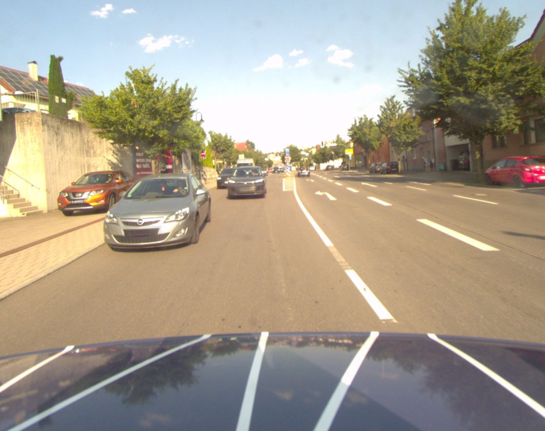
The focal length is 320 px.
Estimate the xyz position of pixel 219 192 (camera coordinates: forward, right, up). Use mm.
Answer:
(22539, -3690, 1716)

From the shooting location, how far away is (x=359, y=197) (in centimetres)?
1550

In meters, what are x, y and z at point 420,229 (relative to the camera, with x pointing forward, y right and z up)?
(8.06, 3.56, -0.29)

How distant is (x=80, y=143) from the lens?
1652 cm

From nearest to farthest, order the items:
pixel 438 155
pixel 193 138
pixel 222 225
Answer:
pixel 222 225 < pixel 193 138 < pixel 438 155

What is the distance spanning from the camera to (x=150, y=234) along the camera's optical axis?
6.27 m

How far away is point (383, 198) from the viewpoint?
14622 millimetres

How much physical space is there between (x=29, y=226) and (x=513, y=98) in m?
22.6

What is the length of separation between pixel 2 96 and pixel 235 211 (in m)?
10.7

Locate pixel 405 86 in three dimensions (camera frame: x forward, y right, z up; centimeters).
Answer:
(2098, 887, 869)

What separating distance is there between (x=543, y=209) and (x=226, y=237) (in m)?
9.49

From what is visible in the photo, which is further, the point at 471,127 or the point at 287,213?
the point at 471,127

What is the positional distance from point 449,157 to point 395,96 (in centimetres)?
864

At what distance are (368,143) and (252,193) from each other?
36.9m

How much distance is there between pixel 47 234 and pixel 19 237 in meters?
0.64

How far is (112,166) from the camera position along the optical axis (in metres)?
18.6

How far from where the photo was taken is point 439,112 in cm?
1873

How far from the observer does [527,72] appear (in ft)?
47.8

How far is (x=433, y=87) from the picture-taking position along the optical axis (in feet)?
58.9

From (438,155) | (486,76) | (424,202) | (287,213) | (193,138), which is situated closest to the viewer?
(287,213)

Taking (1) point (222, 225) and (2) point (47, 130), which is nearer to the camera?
(1) point (222, 225)

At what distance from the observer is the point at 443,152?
3348cm
